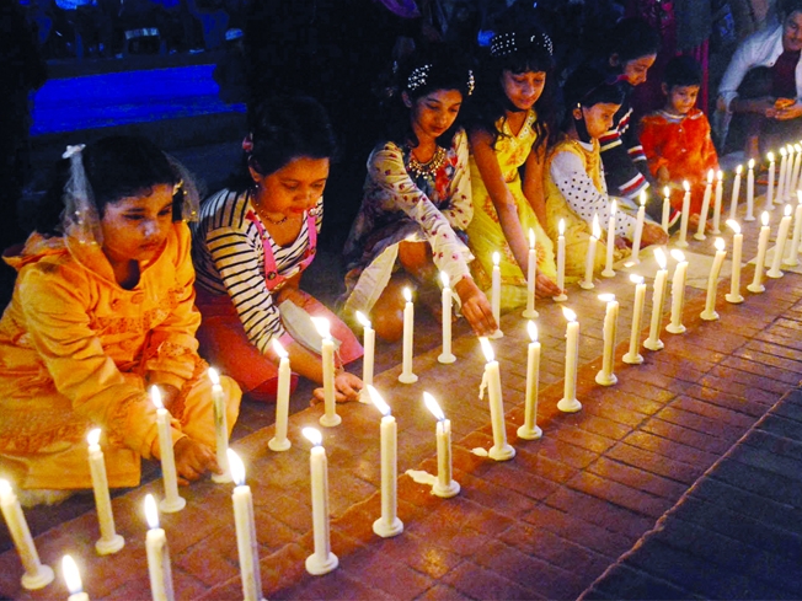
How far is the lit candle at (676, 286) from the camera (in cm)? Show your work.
Endpoints: (677, 249), (675, 334)
Actual span: about 38.9 cm
Apparent span = sqrt((677 - 675)^2 + (334 - 249)^2) = 85 px
Focal length: about 830 px
Depth = focal length * actual span / apparent span = 830 * 38.9 / 85 = 379.8 cm
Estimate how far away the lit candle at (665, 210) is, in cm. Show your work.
Endpoints: (666, 185), (665, 234)
Actual span: about 31.5 cm
Apparent span = sqrt((666 - 665)^2 + (234 - 185)^2) = 49 px
Depth = focal length * actual span / apparent span = 830 * 31.5 / 49 = 533.6 cm
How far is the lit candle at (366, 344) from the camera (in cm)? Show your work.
Endpoints: (363, 312), (371, 384)
Actual span: about 29.0 cm
Apparent span = sqrt((371 - 363)^2 + (384 - 312)^2) = 72 px
Depth = focal length * actual span / apparent span = 830 * 29.0 / 72 = 334.3 cm
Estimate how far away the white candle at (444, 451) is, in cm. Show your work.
Endpoints: (433, 395), (442, 498)
Actual span: about 32.1 cm
Apparent span = sqrt((442 - 433)^2 + (498 - 395)^2) = 103 px
Depth = focal length * actual span / apparent span = 830 * 32.1 / 103 = 258.7 cm
